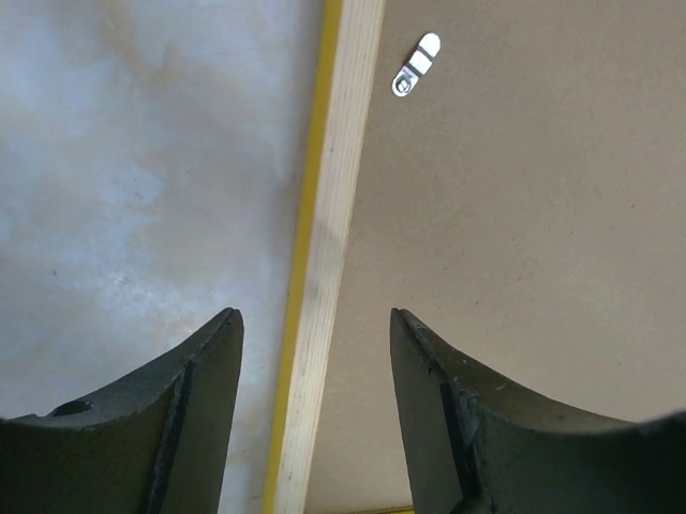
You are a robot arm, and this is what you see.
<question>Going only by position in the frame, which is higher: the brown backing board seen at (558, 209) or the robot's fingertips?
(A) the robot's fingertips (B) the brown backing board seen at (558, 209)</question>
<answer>(B) the brown backing board seen at (558, 209)</answer>
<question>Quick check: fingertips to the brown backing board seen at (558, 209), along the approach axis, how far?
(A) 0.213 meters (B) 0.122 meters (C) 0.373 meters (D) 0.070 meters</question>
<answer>(D) 0.070 meters</answer>
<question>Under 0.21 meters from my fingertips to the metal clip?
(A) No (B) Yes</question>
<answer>(B) Yes</answer>
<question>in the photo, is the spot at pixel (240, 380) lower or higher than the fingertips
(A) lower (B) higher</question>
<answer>(A) lower</answer>
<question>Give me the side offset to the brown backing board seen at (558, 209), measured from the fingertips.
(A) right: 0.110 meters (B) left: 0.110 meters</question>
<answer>(A) right: 0.110 meters</answer>
